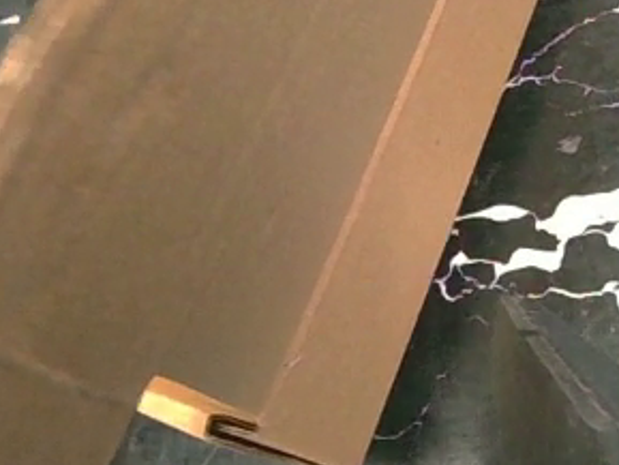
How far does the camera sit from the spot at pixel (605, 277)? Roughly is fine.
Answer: Around 9 inches.
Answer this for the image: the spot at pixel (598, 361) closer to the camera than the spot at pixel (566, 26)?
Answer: Yes
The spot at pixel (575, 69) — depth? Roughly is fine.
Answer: Depth: 10 inches.
